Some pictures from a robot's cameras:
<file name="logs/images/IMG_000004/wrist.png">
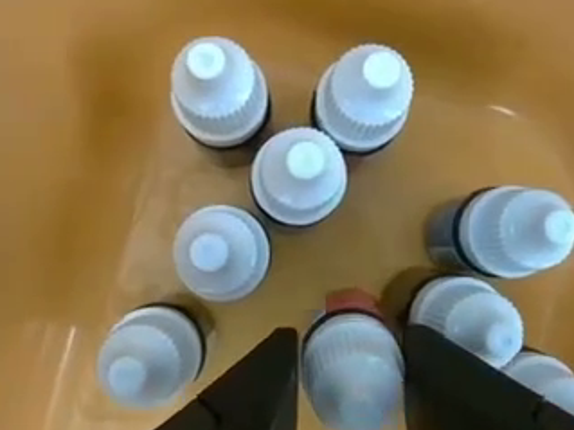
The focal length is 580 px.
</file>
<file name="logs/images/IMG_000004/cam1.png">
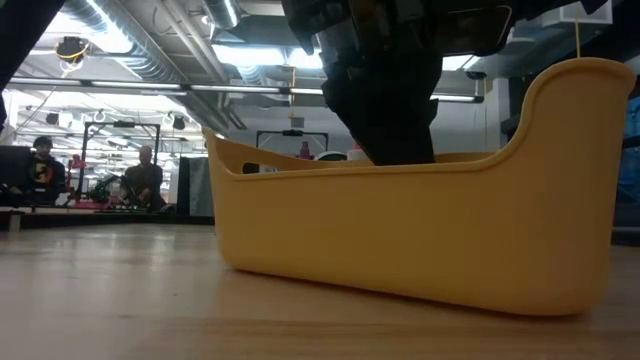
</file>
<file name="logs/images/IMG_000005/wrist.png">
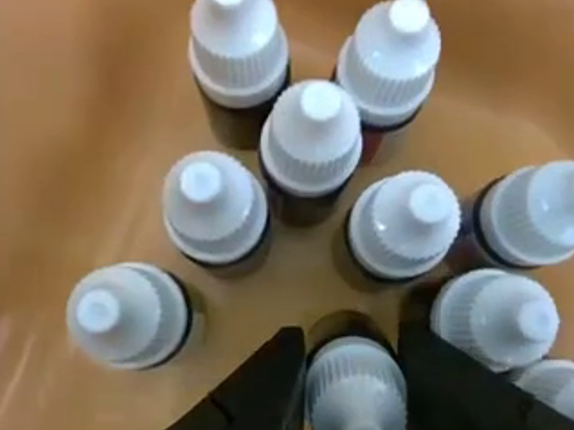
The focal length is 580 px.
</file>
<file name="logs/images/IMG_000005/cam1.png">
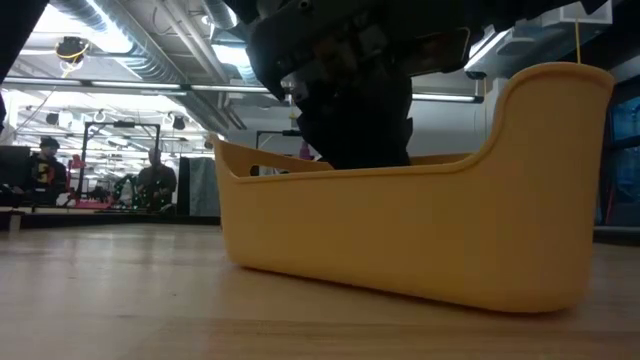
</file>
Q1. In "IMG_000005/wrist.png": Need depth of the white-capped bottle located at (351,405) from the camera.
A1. 3 in

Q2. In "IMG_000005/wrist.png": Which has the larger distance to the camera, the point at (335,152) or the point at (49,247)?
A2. the point at (49,247)

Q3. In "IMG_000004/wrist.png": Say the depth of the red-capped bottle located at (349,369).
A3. 4 in

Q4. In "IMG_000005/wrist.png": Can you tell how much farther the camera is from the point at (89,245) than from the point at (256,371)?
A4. 2 in

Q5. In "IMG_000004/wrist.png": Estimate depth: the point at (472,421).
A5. 3 in

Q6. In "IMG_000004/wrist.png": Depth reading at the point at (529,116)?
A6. 5 in

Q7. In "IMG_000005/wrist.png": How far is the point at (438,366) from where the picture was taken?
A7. 3 in

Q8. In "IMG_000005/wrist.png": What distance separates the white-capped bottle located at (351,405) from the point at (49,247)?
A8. 3 in

